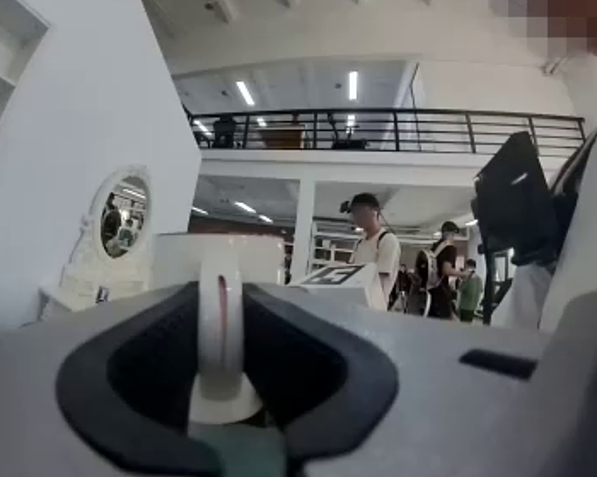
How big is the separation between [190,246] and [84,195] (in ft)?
4.975

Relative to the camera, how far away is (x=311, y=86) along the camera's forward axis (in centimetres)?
581.8

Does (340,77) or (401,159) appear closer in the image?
(401,159)

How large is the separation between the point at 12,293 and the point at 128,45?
5.551ft

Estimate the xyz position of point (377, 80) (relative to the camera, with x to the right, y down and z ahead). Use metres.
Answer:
(2.207, -3.754, 5.778)

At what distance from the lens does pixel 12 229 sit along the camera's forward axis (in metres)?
0.714

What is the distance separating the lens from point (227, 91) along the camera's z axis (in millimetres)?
5684

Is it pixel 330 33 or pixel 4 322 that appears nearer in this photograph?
pixel 4 322

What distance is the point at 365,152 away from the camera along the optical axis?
13.973 feet

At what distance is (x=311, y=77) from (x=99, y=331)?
6734 millimetres

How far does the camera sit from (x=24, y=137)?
26.03 inches

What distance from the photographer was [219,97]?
5899mm

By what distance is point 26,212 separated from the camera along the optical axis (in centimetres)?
76.8

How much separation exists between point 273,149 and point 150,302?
4.443m

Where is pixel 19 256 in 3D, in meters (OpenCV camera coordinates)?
(-1.226, 0.190, 0.771)

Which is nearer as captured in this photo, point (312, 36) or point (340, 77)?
point (312, 36)

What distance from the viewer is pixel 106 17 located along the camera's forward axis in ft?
2.864

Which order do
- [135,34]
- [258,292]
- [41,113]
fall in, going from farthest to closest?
[135,34] → [41,113] → [258,292]

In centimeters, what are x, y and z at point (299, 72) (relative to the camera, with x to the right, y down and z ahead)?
(21.3, -386.8, 534.3)

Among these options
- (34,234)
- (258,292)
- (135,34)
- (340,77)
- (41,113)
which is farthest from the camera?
(340,77)

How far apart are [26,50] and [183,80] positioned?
5975 mm

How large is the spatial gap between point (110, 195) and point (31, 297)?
0.752 m

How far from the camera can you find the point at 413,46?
4.607m
